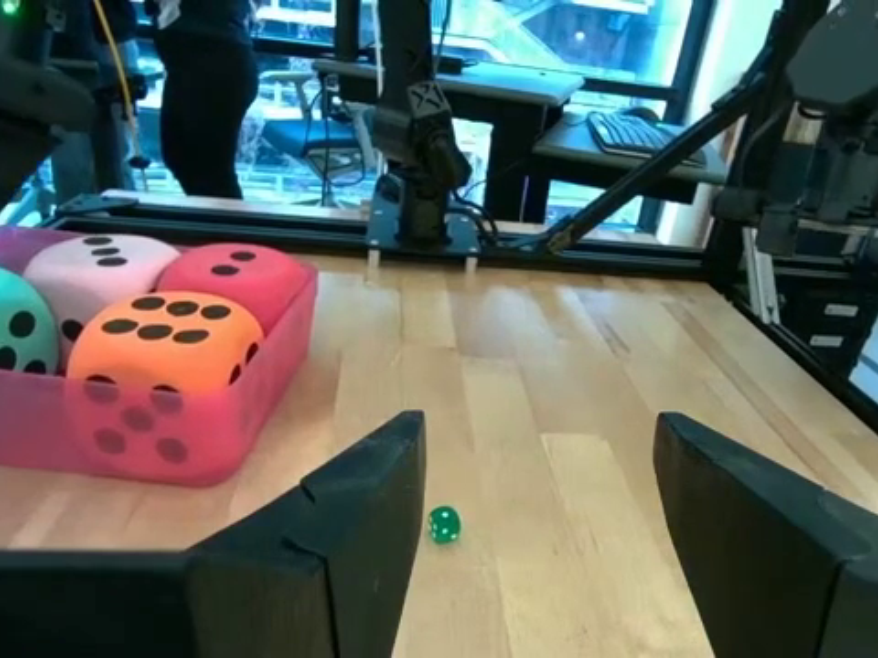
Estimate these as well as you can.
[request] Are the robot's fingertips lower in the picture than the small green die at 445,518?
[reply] No.
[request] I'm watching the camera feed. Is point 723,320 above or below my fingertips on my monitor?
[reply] Above.
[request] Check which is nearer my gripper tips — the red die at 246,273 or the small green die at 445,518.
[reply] The small green die.
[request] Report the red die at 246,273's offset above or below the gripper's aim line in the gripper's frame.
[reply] Down 0.041 m.
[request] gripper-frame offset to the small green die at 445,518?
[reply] Left 0.031 m / down 0.152 m / forward 0.176 m.
